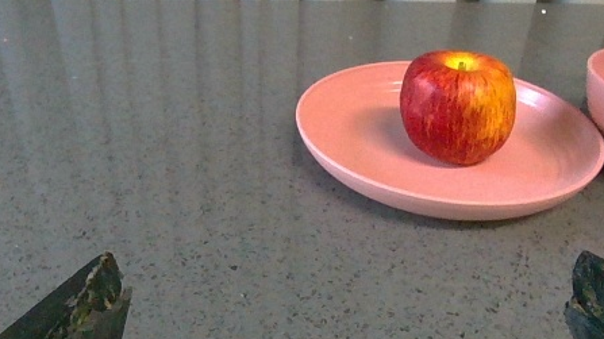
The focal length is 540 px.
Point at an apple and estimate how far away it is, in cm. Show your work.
Pixel: (458, 95)
Edge pixels: (400, 108), (515, 108)
Size in the image = 515 - 400 = 115 px
Real size ≈ 6.7 cm
Distance = focal length · real size / size in the image = 540 · 6.7 / 115 = 31.5 cm
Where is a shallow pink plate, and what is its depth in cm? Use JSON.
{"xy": [347, 115], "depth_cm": 39.6}
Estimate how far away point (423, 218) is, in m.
0.30
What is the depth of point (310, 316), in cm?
24.0
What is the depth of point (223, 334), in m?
0.23
